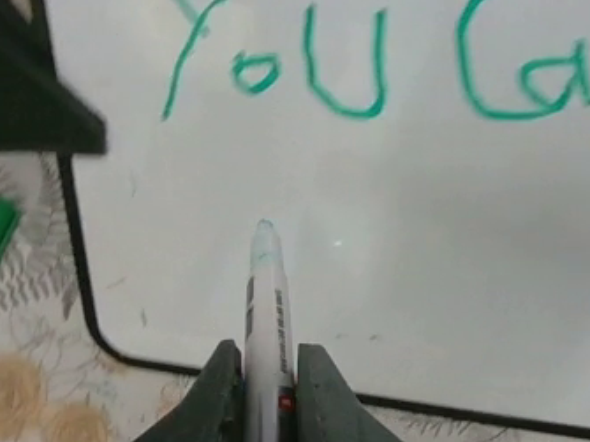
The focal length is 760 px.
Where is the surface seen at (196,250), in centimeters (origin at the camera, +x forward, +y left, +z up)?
(28.7, 3.7, -1.2)

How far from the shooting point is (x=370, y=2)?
0.229 m

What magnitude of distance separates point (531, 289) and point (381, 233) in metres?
0.055

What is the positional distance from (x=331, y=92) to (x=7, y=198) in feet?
0.704

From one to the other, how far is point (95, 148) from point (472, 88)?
5.16 inches

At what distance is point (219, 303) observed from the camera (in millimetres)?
295

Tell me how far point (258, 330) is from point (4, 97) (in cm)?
15.3

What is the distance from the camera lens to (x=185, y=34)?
249 millimetres

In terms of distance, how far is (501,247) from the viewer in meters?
0.257

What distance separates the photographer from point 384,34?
0.233m

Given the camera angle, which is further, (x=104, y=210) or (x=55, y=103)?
(x=104, y=210)

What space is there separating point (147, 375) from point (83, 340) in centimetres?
3.6

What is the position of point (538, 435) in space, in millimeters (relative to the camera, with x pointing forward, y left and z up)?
(305, -98, -87)

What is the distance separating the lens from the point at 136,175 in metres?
0.278

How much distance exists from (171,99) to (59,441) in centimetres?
16.4

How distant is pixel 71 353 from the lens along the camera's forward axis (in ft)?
1.132

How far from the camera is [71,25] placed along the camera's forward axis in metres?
0.257

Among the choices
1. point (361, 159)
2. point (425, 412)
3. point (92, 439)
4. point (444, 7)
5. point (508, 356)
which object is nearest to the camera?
point (444, 7)

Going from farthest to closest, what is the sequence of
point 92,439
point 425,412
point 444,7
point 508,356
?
point 92,439 > point 425,412 > point 508,356 > point 444,7

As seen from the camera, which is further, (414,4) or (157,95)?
(157,95)

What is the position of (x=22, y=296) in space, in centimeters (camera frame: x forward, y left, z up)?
(36.1, 13.1, -3.7)

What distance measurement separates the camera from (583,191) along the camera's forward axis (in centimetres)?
24.2

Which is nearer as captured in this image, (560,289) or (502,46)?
(502,46)
